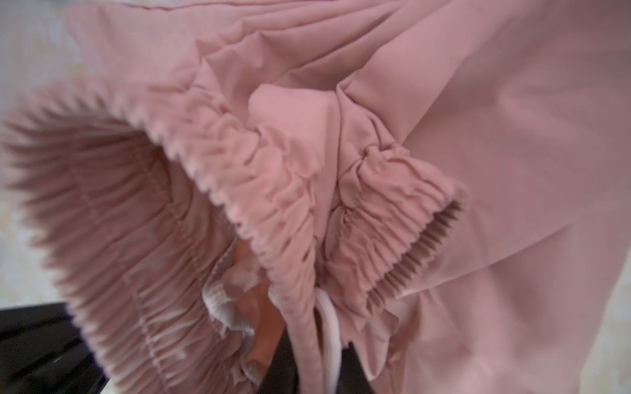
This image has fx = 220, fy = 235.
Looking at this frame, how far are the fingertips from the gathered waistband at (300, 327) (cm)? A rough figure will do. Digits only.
3
